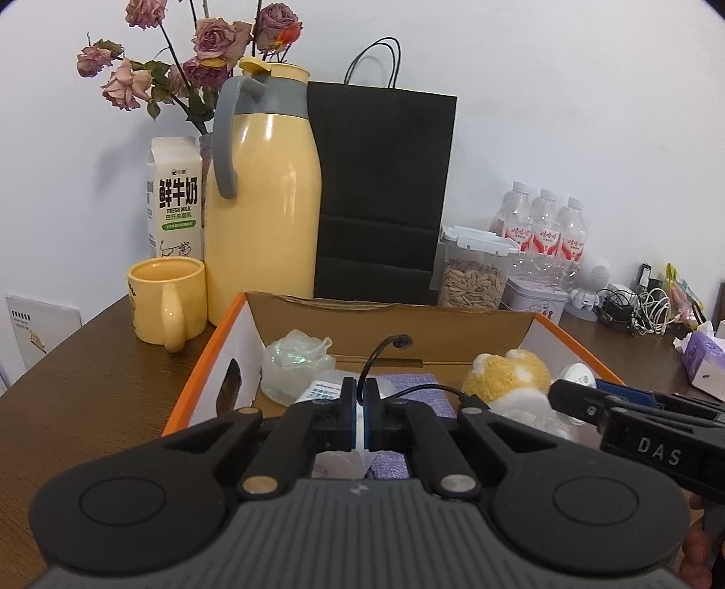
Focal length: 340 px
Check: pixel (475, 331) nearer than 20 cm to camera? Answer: No
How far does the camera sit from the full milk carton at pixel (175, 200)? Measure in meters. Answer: 0.398 m
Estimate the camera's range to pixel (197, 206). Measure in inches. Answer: 16.8 in
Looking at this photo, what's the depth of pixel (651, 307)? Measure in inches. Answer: 21.7 in
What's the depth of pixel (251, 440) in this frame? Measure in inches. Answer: 3.2 in
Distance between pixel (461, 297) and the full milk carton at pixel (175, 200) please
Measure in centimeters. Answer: 43.7 cm
